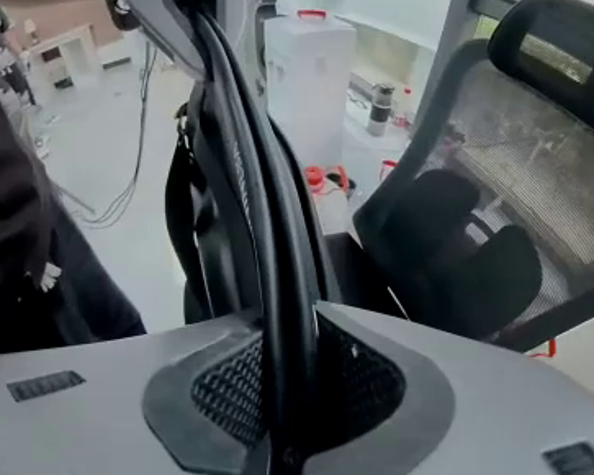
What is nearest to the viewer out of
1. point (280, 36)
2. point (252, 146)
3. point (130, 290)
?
point (252, 146)

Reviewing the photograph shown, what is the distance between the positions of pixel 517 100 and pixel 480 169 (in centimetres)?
13.6

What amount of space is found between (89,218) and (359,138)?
1.732 m

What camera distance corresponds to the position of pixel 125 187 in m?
1.508

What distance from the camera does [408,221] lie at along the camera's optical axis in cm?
48.9

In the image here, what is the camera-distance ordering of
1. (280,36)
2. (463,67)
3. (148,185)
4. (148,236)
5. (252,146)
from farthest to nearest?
(148,185), (148,236), (280,36), (463,67), (252,146)

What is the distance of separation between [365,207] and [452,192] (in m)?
0.209

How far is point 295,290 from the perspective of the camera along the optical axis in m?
0.103

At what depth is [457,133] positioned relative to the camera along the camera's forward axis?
385mm

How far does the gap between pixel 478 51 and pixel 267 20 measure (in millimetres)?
830

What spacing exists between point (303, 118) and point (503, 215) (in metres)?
0.830

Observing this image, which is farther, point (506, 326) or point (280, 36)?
point (280, 36)

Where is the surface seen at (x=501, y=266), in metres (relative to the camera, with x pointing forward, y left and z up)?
(0.346, -0.338, -0.062)

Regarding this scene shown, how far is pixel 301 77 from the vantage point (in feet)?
2.599

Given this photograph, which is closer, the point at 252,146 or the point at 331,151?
the point at 252,146

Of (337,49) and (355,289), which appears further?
(337,49)

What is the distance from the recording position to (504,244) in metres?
0.341

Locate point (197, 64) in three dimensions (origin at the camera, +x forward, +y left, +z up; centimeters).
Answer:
(14.4, 7.5, 12.2)

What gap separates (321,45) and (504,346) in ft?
3.222

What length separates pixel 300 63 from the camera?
0.739m

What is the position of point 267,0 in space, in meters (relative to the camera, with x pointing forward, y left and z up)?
(0.633, 0.116, 0.836)

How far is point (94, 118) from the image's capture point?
76.32 inches

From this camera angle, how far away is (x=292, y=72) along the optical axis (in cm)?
76.5
